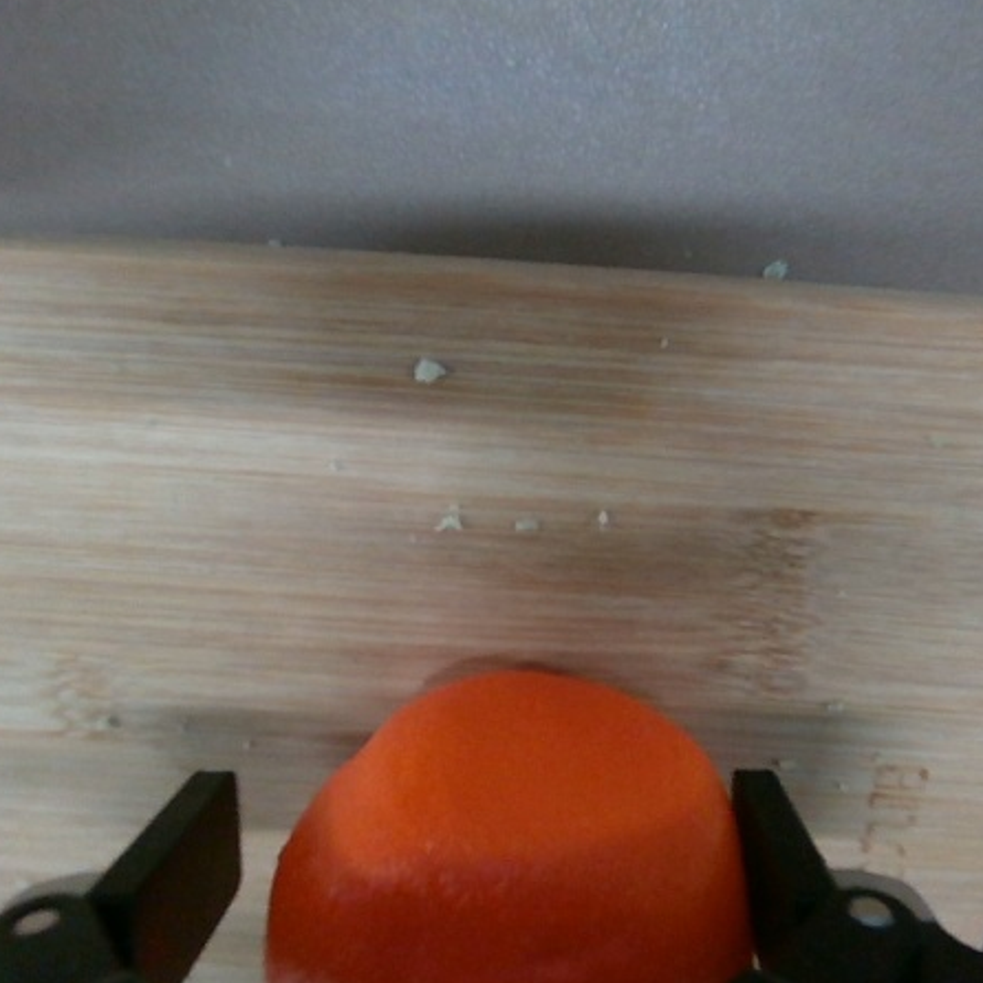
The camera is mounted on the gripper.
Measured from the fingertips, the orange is 53 millimeters away.
